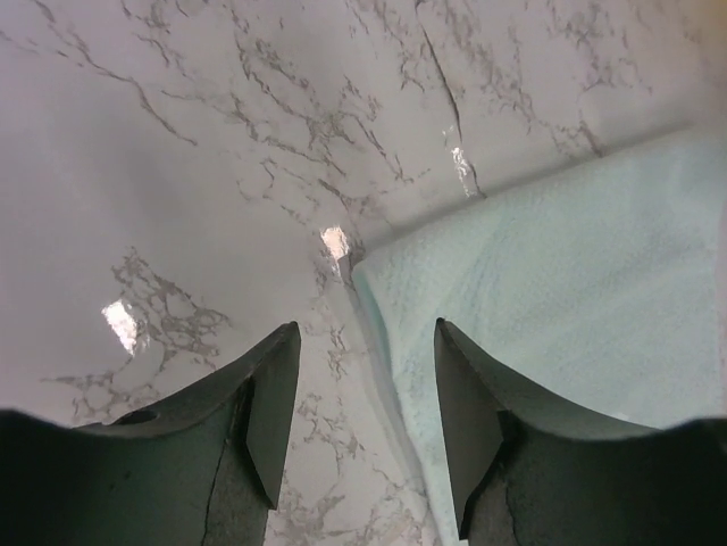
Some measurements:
What is the distance between the camera and the towel at x=576, y=273 in mm? Digits only.
=> 251
Is the towel at x=576, y=273 located on the left relative to the gripper in this image? (yes/no)
=> no
